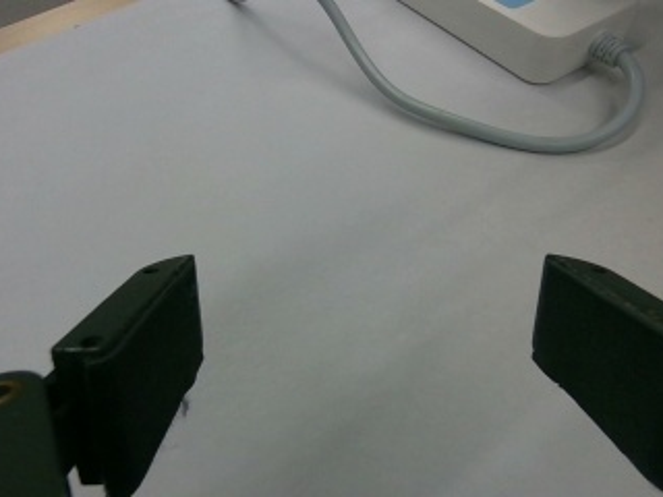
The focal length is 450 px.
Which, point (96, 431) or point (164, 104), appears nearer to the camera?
point (96, 431)

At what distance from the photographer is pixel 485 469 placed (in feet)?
0.468

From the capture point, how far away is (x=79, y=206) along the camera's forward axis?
0.227m

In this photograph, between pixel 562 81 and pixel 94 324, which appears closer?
pixel 94 324

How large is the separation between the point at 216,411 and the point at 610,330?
13.1 centimetres

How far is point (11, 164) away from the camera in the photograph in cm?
25.0

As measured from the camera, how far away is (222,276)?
19.4 centimetres

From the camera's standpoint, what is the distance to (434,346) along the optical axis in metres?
0.167

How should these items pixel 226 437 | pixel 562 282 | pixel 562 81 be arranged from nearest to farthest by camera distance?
1. pixel 562 282
2. pixel 226 437
3. pixel 562 81

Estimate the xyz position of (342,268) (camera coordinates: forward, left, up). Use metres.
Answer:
(0.191, -0.005, -0.008)

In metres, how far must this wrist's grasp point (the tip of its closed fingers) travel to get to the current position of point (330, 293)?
0.073

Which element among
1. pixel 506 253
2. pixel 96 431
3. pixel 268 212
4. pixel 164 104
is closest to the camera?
pixel 96 431

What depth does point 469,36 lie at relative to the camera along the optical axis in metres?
0.267

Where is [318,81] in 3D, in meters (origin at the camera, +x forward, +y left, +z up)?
(0.269, 0.008, 0.100)

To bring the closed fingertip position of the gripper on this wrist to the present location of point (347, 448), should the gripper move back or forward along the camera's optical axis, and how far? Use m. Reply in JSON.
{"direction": "forward", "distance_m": 0.037}

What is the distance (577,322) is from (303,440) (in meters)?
0.102

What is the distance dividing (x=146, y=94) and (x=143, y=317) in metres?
0.243

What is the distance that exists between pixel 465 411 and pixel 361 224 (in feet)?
0.293

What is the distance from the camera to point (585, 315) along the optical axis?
0.082 meters

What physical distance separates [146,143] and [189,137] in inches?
0.97

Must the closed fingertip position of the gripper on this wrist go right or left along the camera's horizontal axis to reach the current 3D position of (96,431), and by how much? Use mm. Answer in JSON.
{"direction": "left", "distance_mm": 45}

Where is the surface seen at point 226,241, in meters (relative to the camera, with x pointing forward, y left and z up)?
(0.205, 0.048, 0.003)

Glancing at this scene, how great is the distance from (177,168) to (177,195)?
0.77 inches

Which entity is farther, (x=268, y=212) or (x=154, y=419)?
(x=268, y=212)

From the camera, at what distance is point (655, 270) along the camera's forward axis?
177mm

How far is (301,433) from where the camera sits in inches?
6.06

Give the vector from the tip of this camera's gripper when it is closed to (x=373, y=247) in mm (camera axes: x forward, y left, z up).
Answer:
(82, -8, 8)
